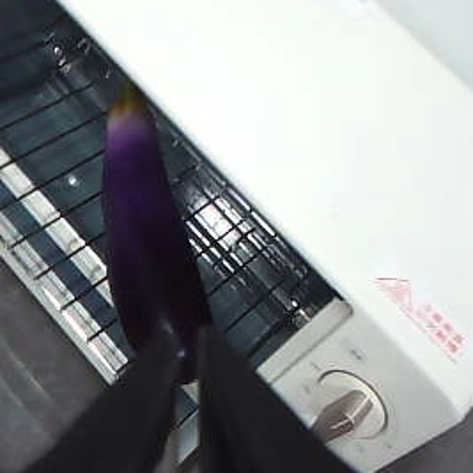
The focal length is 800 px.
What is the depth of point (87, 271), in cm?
51.0
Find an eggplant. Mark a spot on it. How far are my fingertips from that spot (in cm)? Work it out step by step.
Where the fingertips would meet: at (190, 352), depth: about 12.3 cm
Eggplant: at (153, 264), depth: about 16.8 cm
Forward = object depth - fingertip depth = 16.8 - 12.3 = 4.5 cm
Right of the fingertips: about -0.8 cm
Down from the fingertips: about -0.8 cm
Straight-line distance = sqrt(forward^2 + right^2 + down^2) = sqrt(4.5^2 + (-0.8)^2 + (-0.8)^2) = 4.6 cm
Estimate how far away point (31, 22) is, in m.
0.53
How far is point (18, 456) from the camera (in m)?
0.46
